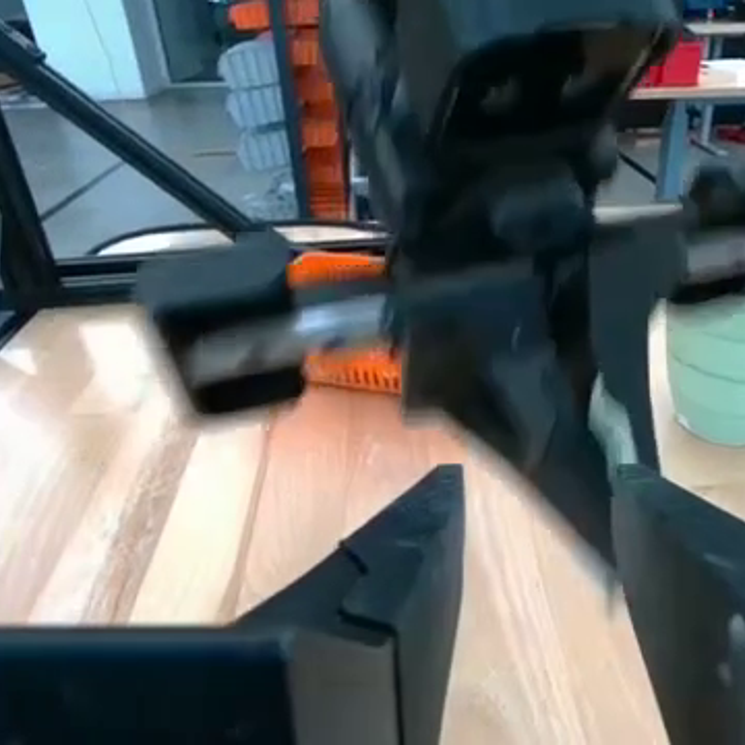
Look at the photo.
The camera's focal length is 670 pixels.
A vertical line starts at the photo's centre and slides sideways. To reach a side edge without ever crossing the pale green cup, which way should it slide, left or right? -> left
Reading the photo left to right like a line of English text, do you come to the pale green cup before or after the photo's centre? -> after
